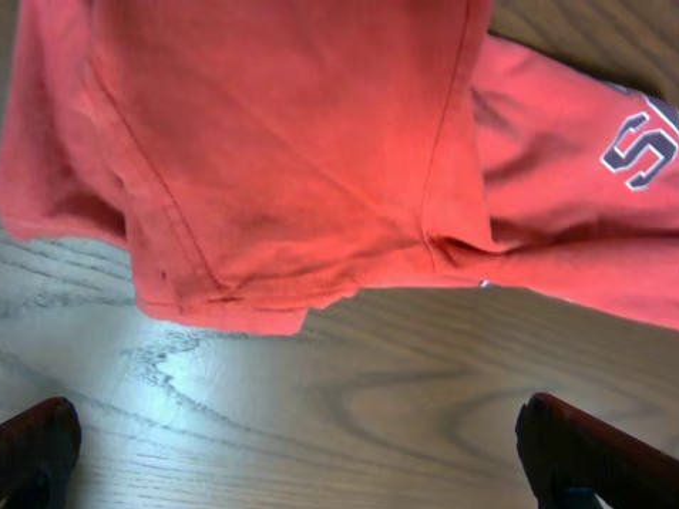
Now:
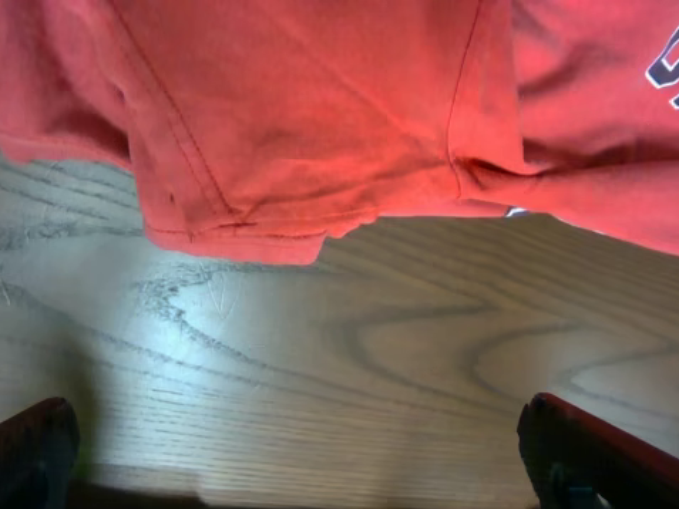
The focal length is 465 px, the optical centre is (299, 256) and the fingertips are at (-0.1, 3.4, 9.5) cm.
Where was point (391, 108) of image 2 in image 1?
[368, 195]
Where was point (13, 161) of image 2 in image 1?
[15, 238]
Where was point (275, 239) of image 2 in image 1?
[261, 312]
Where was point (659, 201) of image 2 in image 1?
[622, 275]
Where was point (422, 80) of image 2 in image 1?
[395, 172]
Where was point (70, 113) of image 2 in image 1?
[72, 196]
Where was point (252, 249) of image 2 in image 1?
[239, 320]
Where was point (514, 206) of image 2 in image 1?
[486, 280]
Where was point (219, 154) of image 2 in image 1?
[210, 236]
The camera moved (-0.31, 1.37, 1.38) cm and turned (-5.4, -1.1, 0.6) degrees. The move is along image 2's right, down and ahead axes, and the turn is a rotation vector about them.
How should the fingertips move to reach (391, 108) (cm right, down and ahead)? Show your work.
Match in image 1: (368, 195)
Lens distortion: small
Without the rotation = (368, 195) rotated by (5.4, 1.1, -0.6) degrees = (378, 149)
Parallax in y = 149 - 108 = 41 px
Pixels from centre = 149 - 256 = -107 px
Depth = (focal length * move down - pixels from centre * move ahead) / parallax = (465 * 1.37 - (-107) * 1.38) / 41 = (637.05 - (-147.66)) / 41 = 784.71 / 41 = 19.1 cm
Right of the camera = (x - centre x) * depth / focal length = (391 - 299) * 19.1 / 465 = 3.8 cm
Down from the camera = (y - centre y) * depth / focal length = (108 - 256) * 19.1 / 465 = -6.1 cm
Offset = (right, down, depth) - fingertips = (3.8, -6.1, 19.1) - (-0.1, 3.4, 9.5) = (3.9, -9.5, 9.6) cm
Would the fingertips close on that exact spot? no
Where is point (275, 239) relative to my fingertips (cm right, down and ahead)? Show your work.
Match in image 1: (261, 312)
Lens distortion: small
Without the rotation = (261, 312) rotated by (5.4, 1.1, -0.6) degrees = (271, 268)
Parallax in y = 268 - 239 = 29 px
Pixels from centre = 268 - 256 = 12 px
Depth = (focal length * move down - pixels from centre * move ahead) / parallax = (465 * 1.37 - 12 * 1.38) / 29 = (637.05 - 16.56) / 29 = 620.49 / 29 = 21.4 cm
Right of the camera = (x - centre x) * depth / focal length = (275 - 299) * 21.4 / 465 = -1.1 cm
Down from the camera = (y - centre y) * depth / focal length = (239 - 256) * 21.4 / 465 = -0.8 cm
Offset = (right, down, depth) - fingertips = (-1.1, -0.8, 21.4) - (-0.1, 3.4, 9.5) = (-1.0, -4.2, 11.9) cm
Would the fingertips close on that exact spot? no
